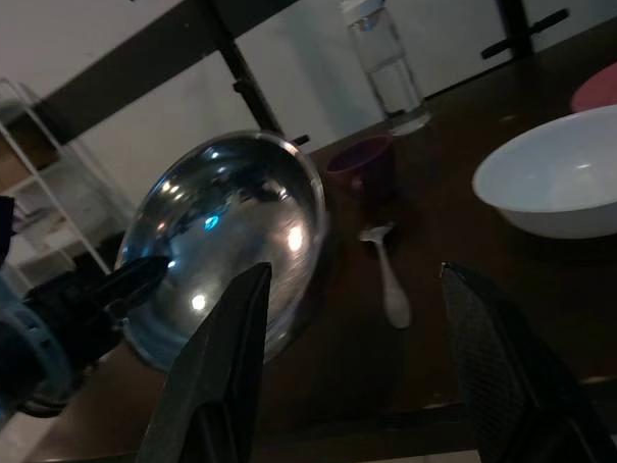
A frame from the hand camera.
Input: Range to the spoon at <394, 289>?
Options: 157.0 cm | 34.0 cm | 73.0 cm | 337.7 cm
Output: 34.0 cm
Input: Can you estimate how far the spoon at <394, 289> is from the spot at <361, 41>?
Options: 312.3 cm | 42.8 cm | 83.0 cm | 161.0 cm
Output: 42.8 cm
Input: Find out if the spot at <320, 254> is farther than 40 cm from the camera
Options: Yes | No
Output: No
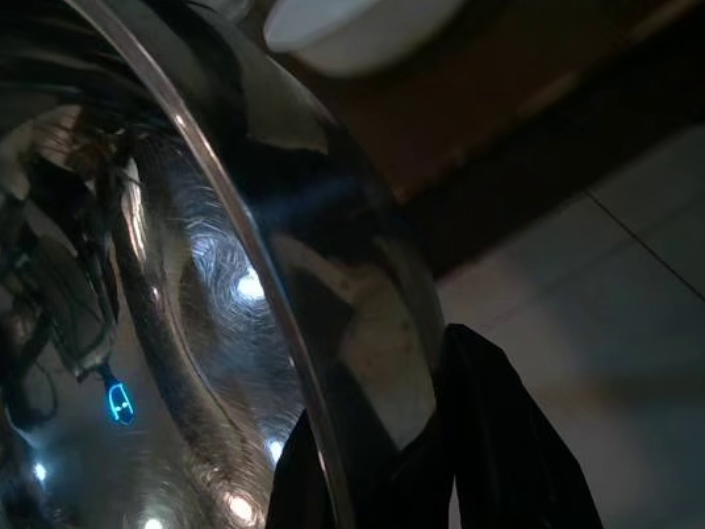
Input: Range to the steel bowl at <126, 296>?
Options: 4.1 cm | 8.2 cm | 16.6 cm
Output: 16.6 cm
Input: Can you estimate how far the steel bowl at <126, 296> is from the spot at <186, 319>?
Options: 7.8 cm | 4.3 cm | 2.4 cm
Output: 2.4 cm
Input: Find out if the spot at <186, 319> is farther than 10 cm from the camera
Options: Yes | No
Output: Yes
